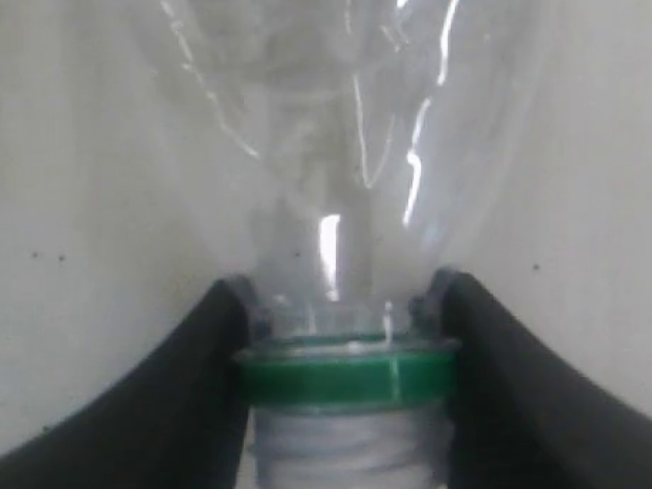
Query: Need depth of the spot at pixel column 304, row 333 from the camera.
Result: 10.9 cm.
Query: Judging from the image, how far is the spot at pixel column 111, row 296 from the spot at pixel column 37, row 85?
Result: 4.2 cm.
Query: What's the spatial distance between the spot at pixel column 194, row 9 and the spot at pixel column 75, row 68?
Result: 2.6 cm.
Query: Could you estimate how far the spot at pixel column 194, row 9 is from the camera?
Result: 12.7 cm.
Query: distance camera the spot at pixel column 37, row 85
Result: 13.1 cm.
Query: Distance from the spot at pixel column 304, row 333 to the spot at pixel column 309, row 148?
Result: 3.6 cm.
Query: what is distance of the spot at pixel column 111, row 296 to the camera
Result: 13.5 cm.
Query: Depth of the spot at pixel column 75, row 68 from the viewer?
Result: 13.2 cm.
